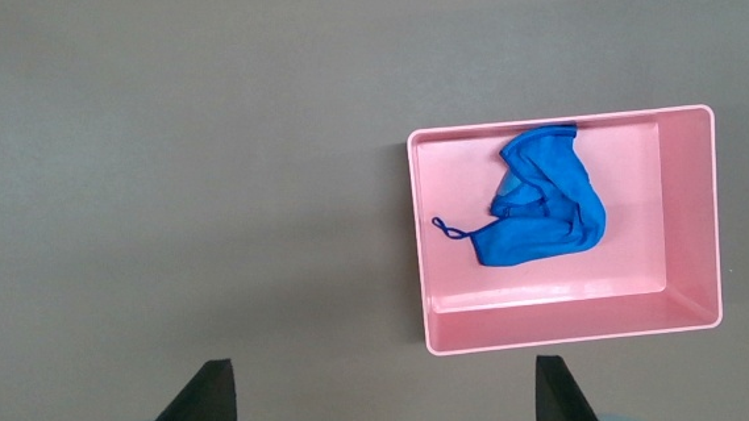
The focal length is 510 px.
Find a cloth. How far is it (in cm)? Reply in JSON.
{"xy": [549, 211], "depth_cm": 60.9}
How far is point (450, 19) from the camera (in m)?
0.611
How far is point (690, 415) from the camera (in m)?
0.657
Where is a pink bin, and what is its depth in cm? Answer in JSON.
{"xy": [648, 280], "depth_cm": 64.4}
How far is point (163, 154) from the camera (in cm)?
61.9
